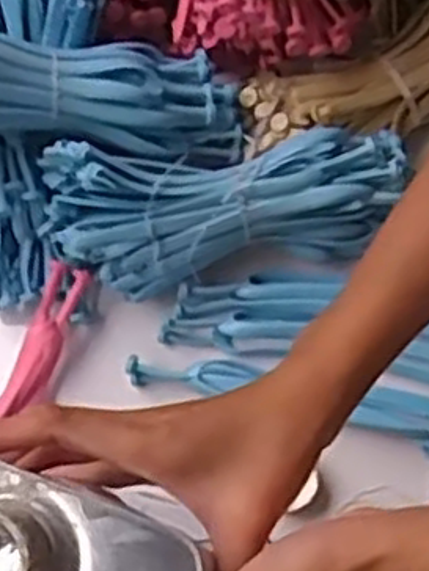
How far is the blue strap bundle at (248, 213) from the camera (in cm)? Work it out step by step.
Endpoints: (45, 194), (411, 175)
True size ≈ 21.7 cm
Size in pixels = √((411 − 45)² + (194 − 175)²) = 366 px
Focal length ≈ 1010 px
Distance = focal length × true size / size in pixels = 1010 × 21.7 / 366 = 59.9 cm
